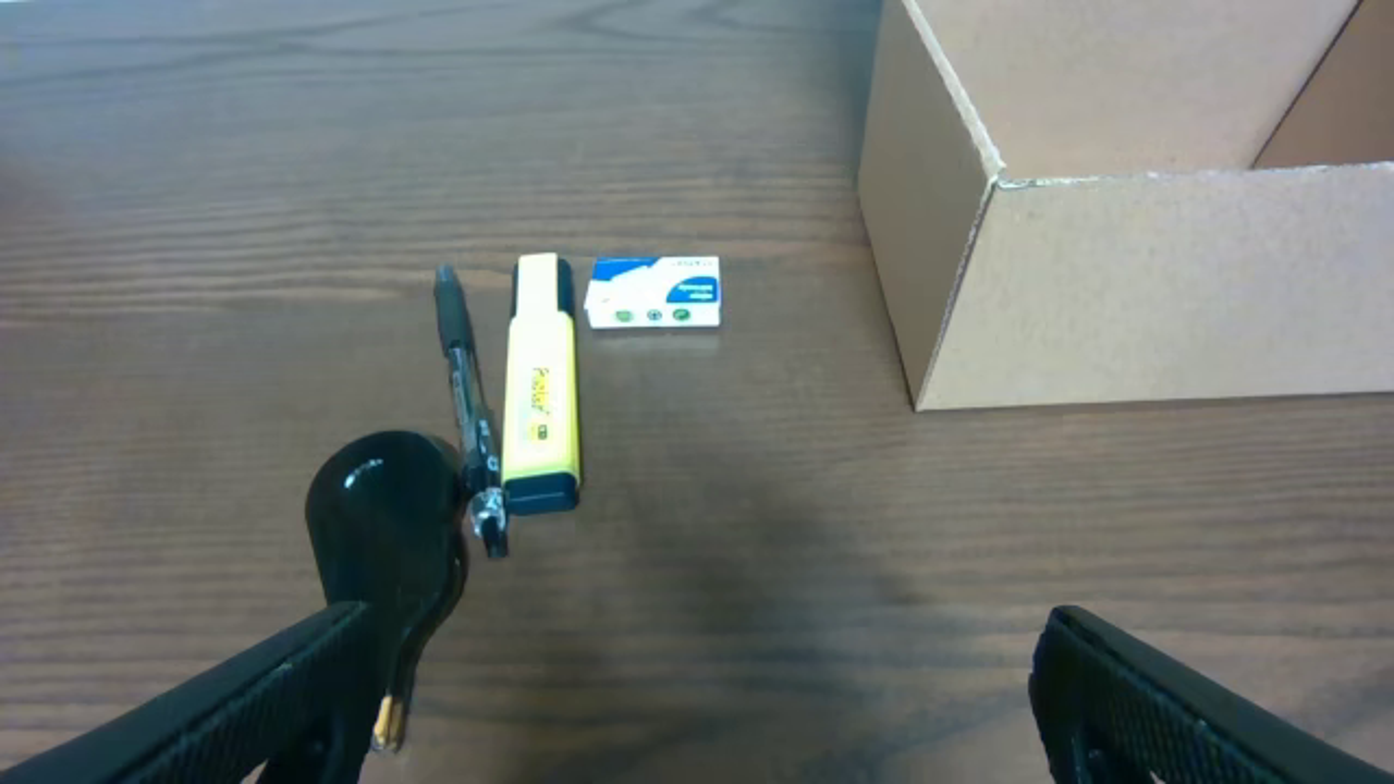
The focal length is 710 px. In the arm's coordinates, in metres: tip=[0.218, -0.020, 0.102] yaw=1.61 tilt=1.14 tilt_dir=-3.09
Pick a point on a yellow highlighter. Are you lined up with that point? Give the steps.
Yellow highlighter: at (539, 395)
Where the gripper would land, going straight down: below the picture
Error right in the picture ≈ -0.060 m
Error up in the picture ≈ 0.123 m
Picture right, in the arm's axes = (cos(yaw), sin(yaw)) = (cos(1.61), sin(1.61)) = (-0.039, 0.999)
Picture up, in the arm's axes = (-sin(yaw), cos(yaw)) = (-0.999, -0.039)
Move = error right · picture right + error up · picture up = -0.060 · (-0.039, 0.999) + 0.123 · (-0.999, -0.039) = (-0.121, -0.065) m
New position = tip + move = (0.218, -0.020) + (-0.121, -0.065) = (0.097, -0.085) m
Distance to move = √((-0.121)² + (-0.065)²) = 0.137 m
Lined up (within 0.02 m)? 0.137 ≥ 0.02, so no
